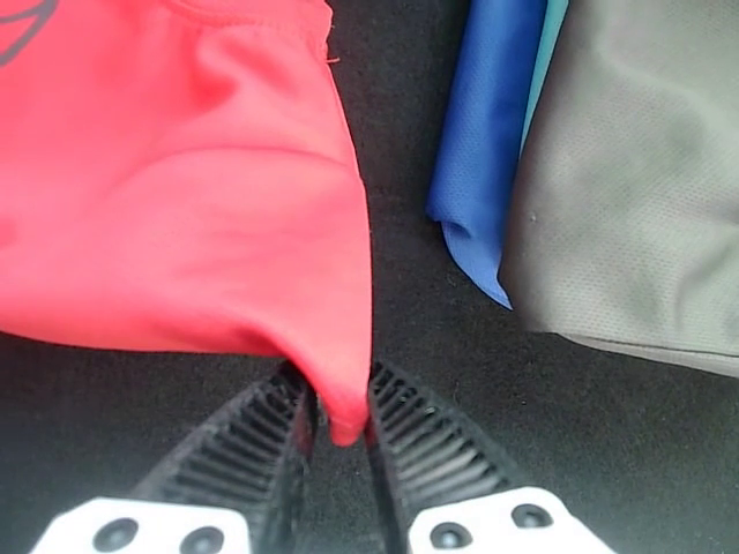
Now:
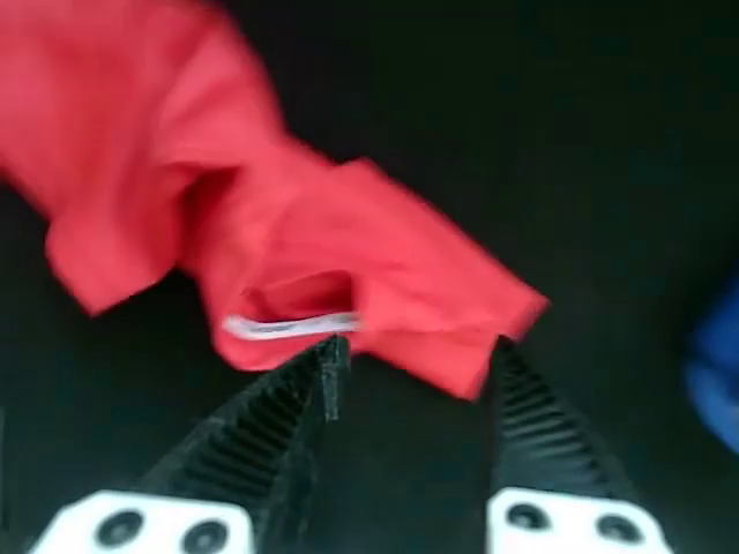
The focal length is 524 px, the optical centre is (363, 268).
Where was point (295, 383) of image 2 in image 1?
on the gripper
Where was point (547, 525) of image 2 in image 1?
on the gripper
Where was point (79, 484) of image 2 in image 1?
out of view
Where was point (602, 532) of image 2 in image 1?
on the gripper
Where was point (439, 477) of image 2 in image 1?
hidden
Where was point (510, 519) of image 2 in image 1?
on the gripper
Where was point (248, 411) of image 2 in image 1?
on the gripper
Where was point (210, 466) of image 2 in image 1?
on the gripper
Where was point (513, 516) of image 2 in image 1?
on the gripper
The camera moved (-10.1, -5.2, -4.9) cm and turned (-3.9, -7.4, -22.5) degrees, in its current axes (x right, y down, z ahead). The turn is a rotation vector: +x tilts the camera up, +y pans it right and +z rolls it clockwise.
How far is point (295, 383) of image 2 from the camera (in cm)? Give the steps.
In image 1: it moves with the camera, so can't triangulate
Depth ≈ 11.2 cm
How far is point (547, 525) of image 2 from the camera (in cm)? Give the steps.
In image 1: it moves with the camera, so can't triangulate
Depth ≈ 7.5 cm
